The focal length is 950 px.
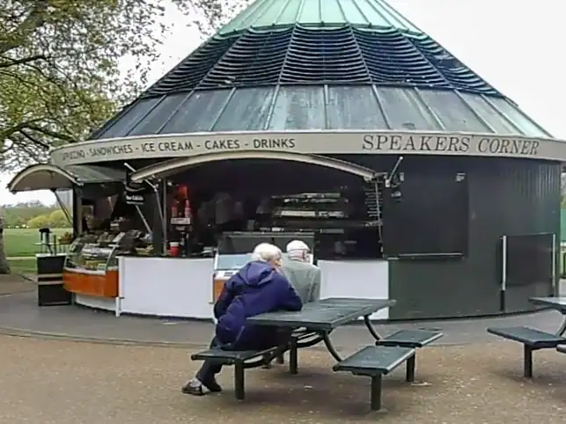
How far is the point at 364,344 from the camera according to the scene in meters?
11.8

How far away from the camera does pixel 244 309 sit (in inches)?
327

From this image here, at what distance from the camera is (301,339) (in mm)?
9600

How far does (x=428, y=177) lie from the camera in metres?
14.3

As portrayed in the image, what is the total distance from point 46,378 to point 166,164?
4982mm

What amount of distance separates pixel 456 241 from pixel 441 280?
0.65m

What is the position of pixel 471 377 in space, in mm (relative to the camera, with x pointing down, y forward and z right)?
(1650, 9426, 1873)

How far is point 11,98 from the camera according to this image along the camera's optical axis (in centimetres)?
2863

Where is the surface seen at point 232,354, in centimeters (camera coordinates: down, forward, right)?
(120, 802, -42)

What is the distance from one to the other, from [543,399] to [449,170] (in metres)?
6.45

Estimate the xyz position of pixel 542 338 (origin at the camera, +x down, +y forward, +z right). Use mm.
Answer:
(1231, 9222, 2531)

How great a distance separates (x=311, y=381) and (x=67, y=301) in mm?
8453

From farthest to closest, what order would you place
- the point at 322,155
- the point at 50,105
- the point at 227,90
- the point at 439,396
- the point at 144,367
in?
the point at 50,105 → the point at 227,90 → the point at 322,155 → the point at 144,367 → the point at 439,396

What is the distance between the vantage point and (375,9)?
18.3m

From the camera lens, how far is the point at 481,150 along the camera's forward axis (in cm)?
1400

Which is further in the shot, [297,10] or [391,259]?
[297,10]

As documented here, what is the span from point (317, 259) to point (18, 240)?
41412 mm

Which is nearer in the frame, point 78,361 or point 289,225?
point 78,361

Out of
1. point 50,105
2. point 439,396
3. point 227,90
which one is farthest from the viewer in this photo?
point 50,105

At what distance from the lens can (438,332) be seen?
9.89 m

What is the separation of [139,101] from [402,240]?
21.4 ft

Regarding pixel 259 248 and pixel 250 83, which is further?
pixel 250 83

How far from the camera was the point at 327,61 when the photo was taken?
16.5m
